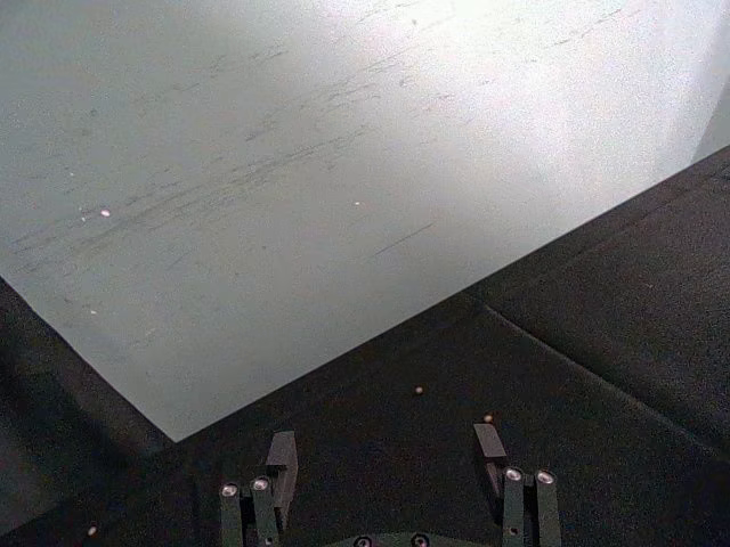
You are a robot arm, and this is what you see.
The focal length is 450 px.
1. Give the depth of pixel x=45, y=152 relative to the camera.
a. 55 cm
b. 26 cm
a
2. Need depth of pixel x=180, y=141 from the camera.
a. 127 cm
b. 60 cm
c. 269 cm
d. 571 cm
b
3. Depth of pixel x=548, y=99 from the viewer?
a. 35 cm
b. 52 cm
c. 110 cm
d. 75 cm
d
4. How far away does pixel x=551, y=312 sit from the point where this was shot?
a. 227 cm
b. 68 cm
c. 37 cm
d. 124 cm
c
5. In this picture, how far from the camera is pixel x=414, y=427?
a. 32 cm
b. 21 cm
a
